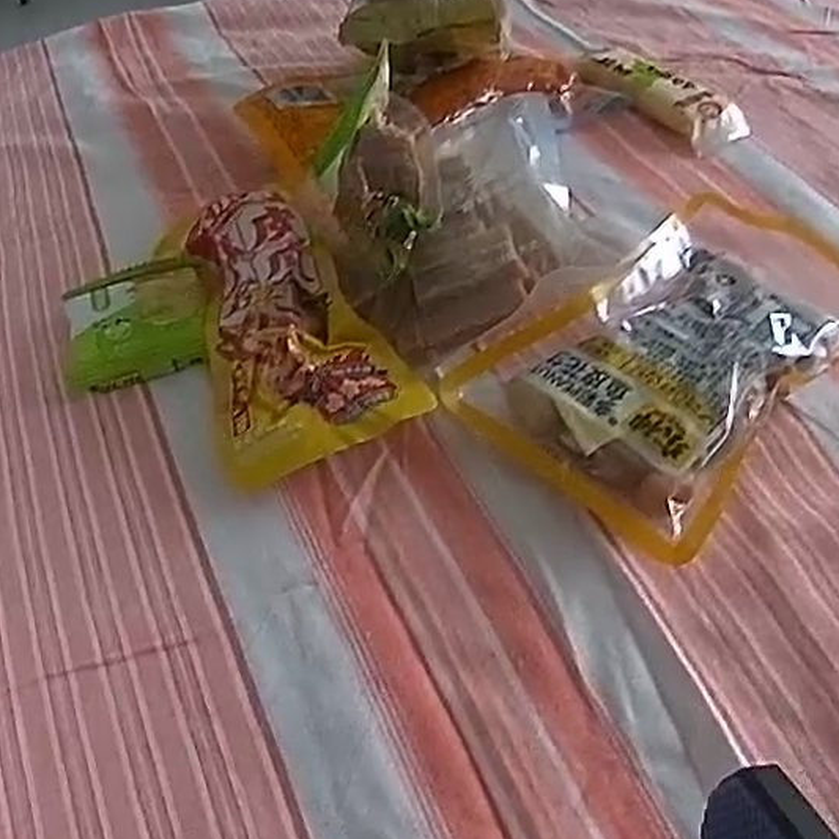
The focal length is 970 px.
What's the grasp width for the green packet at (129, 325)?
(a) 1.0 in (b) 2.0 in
b
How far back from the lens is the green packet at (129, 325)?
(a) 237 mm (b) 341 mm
b
